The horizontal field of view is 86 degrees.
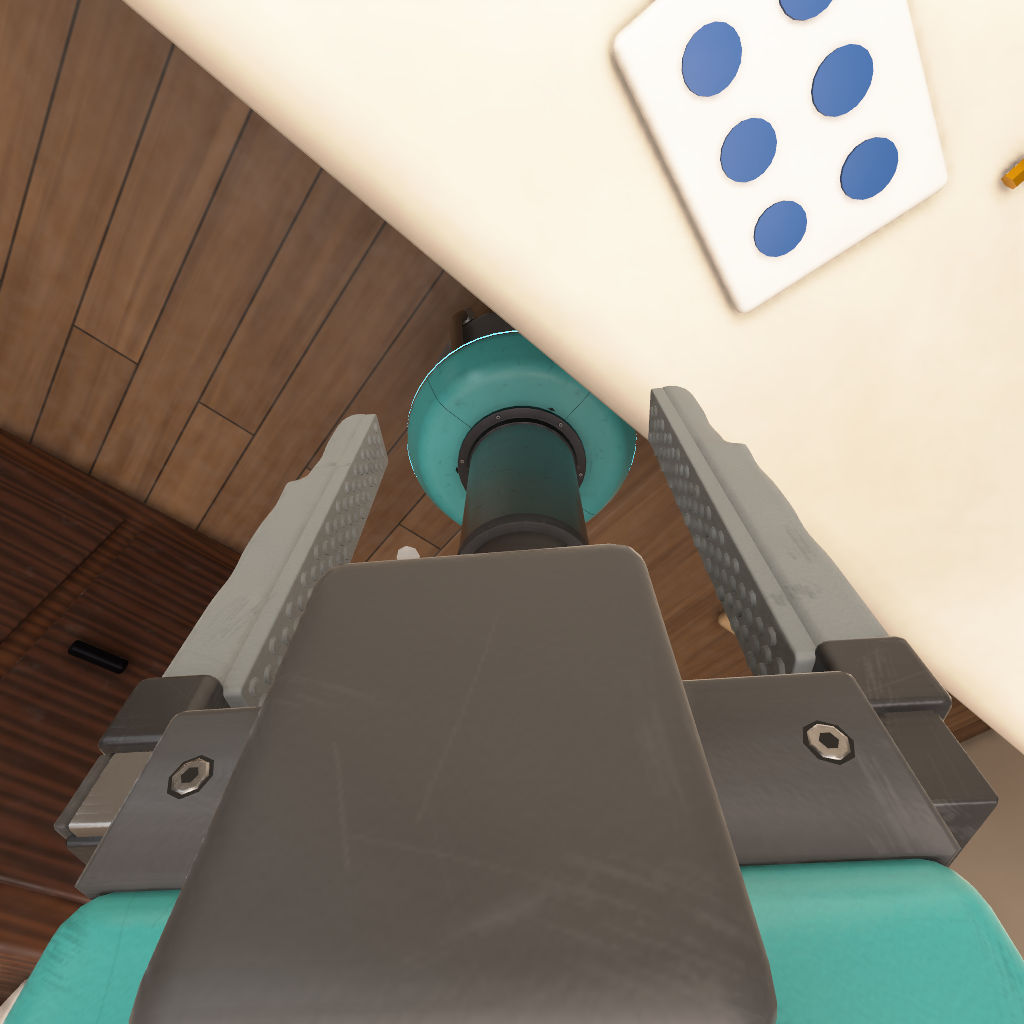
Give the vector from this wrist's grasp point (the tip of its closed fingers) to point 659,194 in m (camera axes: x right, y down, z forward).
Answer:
(0.082, -0.151, 0.139)

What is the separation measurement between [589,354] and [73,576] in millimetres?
1241

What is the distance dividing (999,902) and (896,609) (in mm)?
1922

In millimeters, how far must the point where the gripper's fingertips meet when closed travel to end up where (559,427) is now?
629

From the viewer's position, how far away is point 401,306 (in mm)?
1083

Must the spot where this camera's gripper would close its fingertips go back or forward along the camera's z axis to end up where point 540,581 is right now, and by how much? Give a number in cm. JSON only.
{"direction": "back", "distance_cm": 11.9}

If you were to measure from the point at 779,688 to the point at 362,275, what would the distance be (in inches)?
44.98

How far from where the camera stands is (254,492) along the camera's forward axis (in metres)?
1.332

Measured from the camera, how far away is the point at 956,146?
0.960 feet

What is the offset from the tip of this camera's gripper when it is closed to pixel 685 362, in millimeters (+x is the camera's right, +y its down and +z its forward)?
(114, -72, 193)

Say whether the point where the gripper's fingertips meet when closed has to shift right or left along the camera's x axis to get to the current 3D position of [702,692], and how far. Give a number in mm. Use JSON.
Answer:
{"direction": "right", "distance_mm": 21}

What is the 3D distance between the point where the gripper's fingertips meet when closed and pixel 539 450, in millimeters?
548

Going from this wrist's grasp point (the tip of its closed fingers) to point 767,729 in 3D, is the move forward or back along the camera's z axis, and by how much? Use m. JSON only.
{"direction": "back", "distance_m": 0.109}

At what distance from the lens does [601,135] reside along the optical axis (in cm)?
29.0

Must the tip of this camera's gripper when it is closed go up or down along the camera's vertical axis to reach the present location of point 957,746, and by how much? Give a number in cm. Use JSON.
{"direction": "down", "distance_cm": 5.4}

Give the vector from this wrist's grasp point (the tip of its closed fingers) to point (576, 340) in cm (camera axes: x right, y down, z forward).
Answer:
(4.2, -8.6, 19.2)

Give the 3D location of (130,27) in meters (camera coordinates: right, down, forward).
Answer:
(-0.591, -0.751, 0.848)

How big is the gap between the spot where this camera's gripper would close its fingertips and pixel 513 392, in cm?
61.6

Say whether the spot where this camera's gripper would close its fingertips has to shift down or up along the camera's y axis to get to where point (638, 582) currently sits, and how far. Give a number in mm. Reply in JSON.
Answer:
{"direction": "down", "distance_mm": 32}

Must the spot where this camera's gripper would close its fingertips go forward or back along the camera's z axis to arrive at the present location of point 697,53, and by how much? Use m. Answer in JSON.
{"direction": "forward", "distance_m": 0.094}
